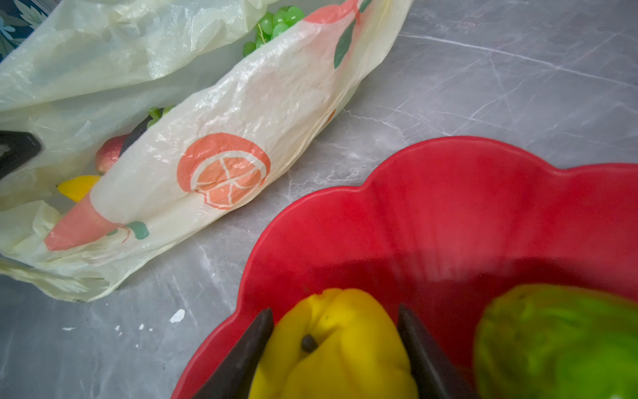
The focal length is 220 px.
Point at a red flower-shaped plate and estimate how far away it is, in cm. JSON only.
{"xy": [414, 207], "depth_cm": 12.7}
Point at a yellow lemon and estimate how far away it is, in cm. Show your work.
Position in the image: (345, 352)
Opposite edges: (267, 343), (402, 343)
Size in pixels = 402 - 267 = 135 px
True size ≈ 4.7 cm
Depth = focal length * true size / size in pixels = 220 * 4.7 / 135 = 7.7 cm
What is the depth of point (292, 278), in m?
0.126
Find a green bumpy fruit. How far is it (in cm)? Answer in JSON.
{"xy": [552, 345], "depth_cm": 7.1}
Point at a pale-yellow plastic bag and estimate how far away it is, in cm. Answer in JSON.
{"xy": [242, 103], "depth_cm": 11.2}
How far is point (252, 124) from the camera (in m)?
0.118
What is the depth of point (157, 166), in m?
0.123
